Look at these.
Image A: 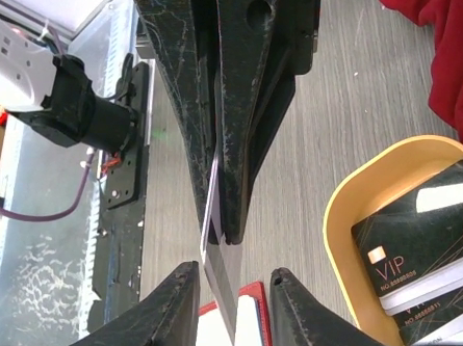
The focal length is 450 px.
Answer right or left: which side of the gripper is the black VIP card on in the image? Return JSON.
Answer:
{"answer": "right"}
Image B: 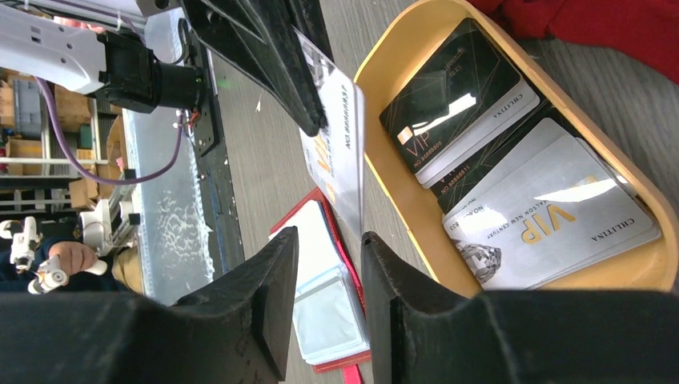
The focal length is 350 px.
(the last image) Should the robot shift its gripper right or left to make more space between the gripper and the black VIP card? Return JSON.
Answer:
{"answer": "left"}
